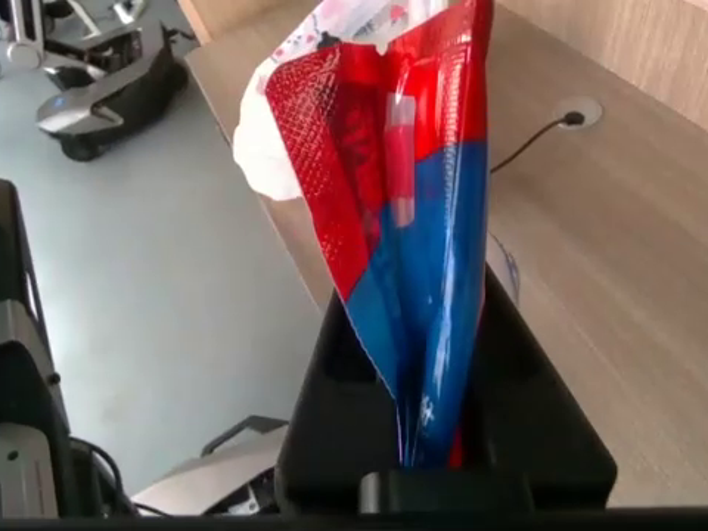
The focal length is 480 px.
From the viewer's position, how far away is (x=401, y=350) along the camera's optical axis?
7.8cm

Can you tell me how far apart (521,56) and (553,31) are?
1.99 inches

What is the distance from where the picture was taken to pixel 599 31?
0.560m

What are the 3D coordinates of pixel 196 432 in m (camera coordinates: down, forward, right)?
(0.433, 1.249, -0.404)

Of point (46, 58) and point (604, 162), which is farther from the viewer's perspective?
point (46, 58)

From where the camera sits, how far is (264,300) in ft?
4.660

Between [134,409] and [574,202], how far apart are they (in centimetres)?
125.2

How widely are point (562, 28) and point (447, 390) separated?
688 millimetres

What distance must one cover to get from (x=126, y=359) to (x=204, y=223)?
1.624ft

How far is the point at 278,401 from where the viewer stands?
4.086 ft

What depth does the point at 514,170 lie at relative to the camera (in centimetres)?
55.5

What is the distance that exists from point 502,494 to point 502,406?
16 mm

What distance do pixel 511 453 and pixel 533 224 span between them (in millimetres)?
480

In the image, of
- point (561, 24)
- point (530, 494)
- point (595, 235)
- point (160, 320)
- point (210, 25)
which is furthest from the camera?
point (160, 320)

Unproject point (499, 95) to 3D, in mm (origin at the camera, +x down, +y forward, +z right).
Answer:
(-225, 628, 193)

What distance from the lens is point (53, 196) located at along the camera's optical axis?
6.125ft

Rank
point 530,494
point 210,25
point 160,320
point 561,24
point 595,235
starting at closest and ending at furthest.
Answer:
point 530,494 < point 595,235 < point 561,24 < point 210,25 < point 160,320

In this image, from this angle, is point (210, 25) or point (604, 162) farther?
point (210, 25)

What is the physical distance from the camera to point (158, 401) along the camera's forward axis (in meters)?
1.317

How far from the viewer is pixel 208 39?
0.917 meters

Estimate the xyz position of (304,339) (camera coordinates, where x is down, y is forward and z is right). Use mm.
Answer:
(204, 1322, -133)

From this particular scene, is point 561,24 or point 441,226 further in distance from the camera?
point 561,24

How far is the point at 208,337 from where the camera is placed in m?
1.393
